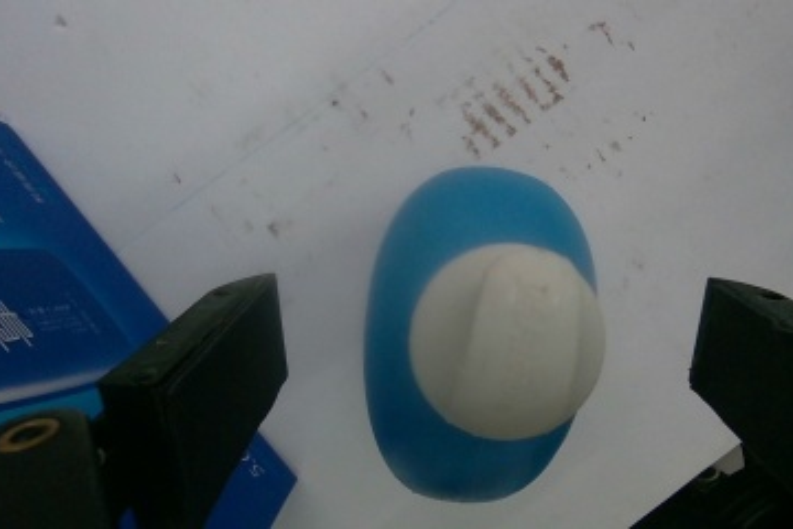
### Locate the box located at x=67, y=314 first; is the white cap located at x=507, y=342 on its left or right side in the image?
right

### Would the white cap located at x=507, y=342 be too wide to fit between fingers spread 0.5 inches apart? Reply YES or NO.
YES

### The box located at x=67, y=314 stays put; to reach it, must the white cap located at x=507, y=342 move farther from the camera or closer to it?
farther

